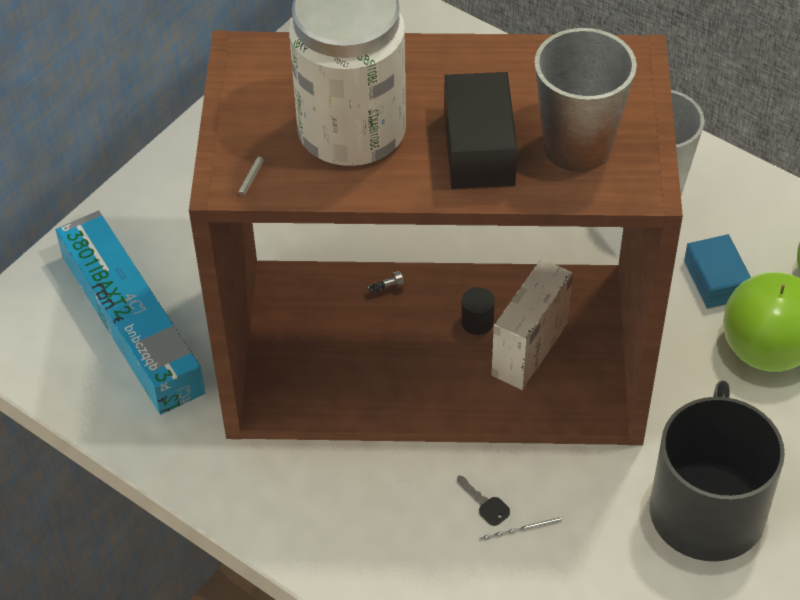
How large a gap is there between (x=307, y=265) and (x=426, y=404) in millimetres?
178

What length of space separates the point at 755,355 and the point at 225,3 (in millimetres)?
614

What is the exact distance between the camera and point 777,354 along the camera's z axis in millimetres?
1410

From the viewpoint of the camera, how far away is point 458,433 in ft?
4.62

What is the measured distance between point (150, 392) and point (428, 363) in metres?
0.23

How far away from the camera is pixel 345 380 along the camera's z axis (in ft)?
4.73

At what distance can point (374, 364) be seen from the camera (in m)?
1.45

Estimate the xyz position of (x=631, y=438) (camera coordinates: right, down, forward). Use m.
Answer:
(0.185, 0.111, 1.406)

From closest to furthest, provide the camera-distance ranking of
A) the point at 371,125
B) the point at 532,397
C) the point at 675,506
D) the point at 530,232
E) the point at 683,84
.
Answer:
the point at 371,125 → the point at 675,506 → the point at 532,397 → the point at 530,232 → the point at 683,84

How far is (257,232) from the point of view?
1558 millimetres

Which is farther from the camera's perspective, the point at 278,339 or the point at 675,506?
the point at 278,339

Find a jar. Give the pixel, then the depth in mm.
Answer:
(349, 78), 1152 mm

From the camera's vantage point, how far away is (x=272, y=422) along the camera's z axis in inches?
55.80

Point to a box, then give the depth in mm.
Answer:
(531,324), 1388 mm

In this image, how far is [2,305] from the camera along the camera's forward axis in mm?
1511

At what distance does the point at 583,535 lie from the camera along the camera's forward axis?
136.3 centimetres

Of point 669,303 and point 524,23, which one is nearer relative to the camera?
point 669,303

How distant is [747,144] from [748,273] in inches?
15.03

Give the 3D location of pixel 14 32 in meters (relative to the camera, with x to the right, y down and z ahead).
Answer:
(-0.315, -0.219, 1.437)
